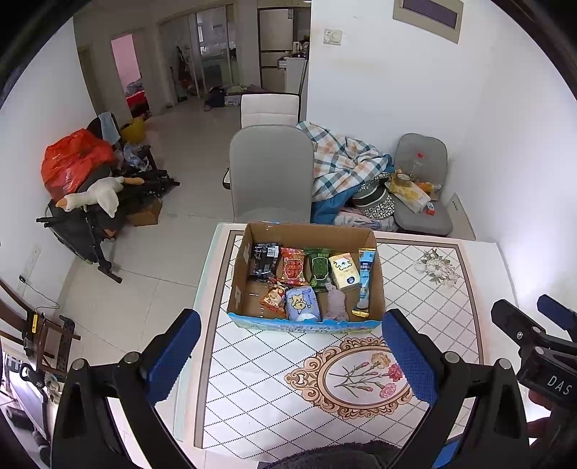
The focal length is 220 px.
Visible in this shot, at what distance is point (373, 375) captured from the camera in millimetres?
450

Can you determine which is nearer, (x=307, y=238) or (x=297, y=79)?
(x=307, y=238)

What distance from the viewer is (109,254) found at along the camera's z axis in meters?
1.48

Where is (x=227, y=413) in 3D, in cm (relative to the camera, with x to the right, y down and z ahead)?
(-14.8, 39.7, 39.6)

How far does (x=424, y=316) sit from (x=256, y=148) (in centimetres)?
90.7

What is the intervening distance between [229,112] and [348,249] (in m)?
3.39

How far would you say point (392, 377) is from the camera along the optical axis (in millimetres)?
442

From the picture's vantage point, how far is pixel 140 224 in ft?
5.40

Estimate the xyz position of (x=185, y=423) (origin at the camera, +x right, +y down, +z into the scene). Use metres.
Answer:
(-0.255, 0.432, 0.363)

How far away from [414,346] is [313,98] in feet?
4.25

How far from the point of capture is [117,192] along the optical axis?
1.27 m

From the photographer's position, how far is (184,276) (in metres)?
1.40

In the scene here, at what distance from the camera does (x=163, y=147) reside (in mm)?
2441

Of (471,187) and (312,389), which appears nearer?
(312,389)

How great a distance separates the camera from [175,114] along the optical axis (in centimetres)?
316.6

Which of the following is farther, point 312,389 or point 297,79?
point 297,79

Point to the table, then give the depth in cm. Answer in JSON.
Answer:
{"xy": [426, 303], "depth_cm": 55.1}

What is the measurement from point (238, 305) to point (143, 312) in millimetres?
1183
